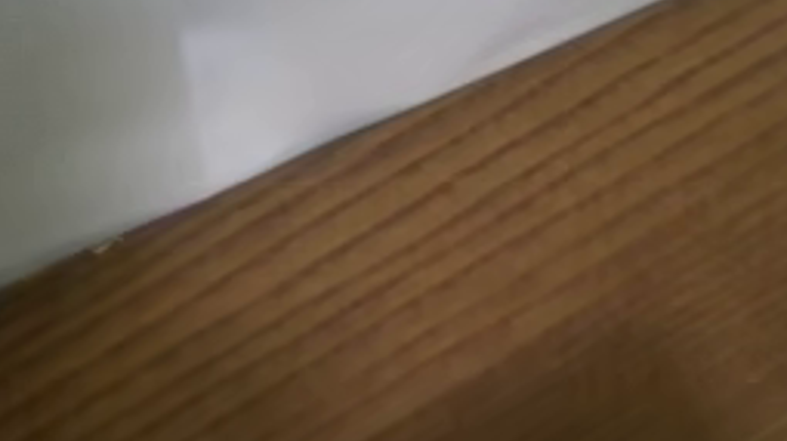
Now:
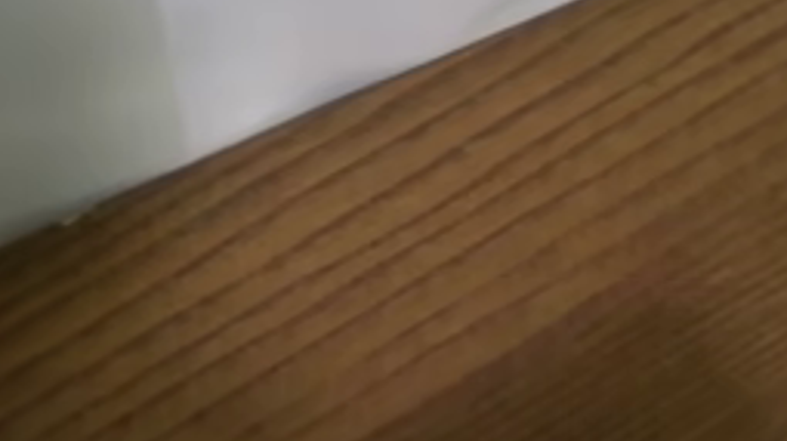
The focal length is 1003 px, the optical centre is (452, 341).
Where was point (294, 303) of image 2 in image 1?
[301, 324]
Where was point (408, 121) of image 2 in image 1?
[403, 159]
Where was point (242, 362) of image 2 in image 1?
[255, 376]
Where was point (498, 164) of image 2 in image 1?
[484, 198]
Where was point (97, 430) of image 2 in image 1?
[128, 436]
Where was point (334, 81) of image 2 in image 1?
[337, 124]
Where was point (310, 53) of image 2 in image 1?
[315, 101]
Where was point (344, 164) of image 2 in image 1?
[345, 199]
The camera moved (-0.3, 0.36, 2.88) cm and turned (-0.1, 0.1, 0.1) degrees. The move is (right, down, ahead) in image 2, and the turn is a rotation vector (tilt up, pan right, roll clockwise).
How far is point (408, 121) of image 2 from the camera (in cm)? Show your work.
Match in image 1: (403, 159)
Lens distortion: small
Corrected for the turn = (403, 159) rotated by (0.1, -0.1, -0.1) degrees = (401, 157)
Disparity in y = 157 - 121 = 36 px
Pixels from centre = 157 - 341 = -184 px
Depth = (focal length * move down - pixels from centre * move ahead) / disparity = (1003 * 0.36 - (-184) * 2.88) / 36 = (361.08 - (-529.92)) / 36 = 891 / 36 = 24.8 cm
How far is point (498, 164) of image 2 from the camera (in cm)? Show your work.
Match in image 1: (484, 198)
Lens distortion: small
Corrected for the turn = (484, 198) rotated by (0.1, -0.1, -0.1) degrees = (482, 196)
Disparity in y = 196 - 164 = 32 px
Pixels from centre = 196 - 341 = -145 px
Depth = (focal length * move down - pixels from centre * move ahead) / disparity = (1003 * 0.36 - (-145) * 2.88) / 32 = (361.08 - (-417.6)) / 32 = 778.68 / 32 = 24.3 cm
